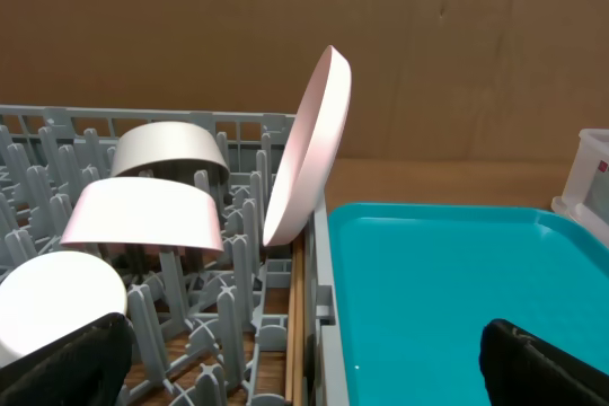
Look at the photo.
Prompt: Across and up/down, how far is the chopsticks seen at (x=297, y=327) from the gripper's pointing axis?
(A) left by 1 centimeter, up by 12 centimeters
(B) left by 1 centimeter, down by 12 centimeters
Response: (B)

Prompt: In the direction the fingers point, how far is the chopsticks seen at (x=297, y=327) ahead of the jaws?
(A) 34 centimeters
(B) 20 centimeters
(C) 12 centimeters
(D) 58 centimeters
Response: (C)

